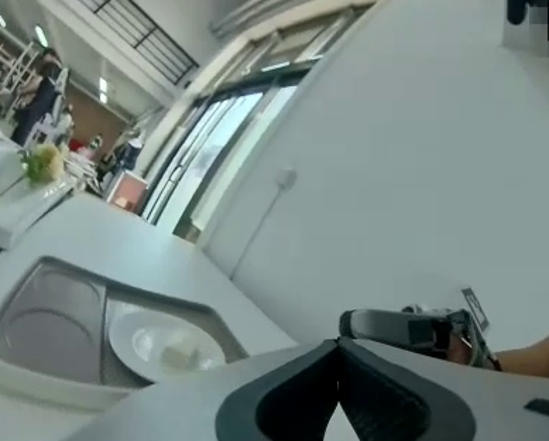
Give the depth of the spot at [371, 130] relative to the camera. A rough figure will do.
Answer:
0.84m
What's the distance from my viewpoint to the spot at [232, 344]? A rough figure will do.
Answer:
0.35m
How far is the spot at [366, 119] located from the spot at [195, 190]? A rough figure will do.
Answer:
1.86m
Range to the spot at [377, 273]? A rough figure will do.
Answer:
0.60m
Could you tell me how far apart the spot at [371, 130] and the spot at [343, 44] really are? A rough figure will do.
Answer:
1.06m
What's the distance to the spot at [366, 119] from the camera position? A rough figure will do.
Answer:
0.89m
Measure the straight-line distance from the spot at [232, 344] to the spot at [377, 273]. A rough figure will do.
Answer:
0.47m
